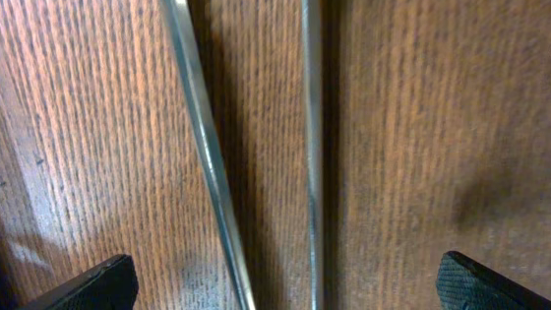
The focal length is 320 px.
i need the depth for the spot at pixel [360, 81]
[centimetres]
9.0
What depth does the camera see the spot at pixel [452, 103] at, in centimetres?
9.0
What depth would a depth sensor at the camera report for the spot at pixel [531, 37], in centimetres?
8.3
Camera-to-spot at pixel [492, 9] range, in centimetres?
8.1
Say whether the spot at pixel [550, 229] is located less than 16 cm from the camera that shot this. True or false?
true
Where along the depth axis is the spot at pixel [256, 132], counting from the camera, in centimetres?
9.8
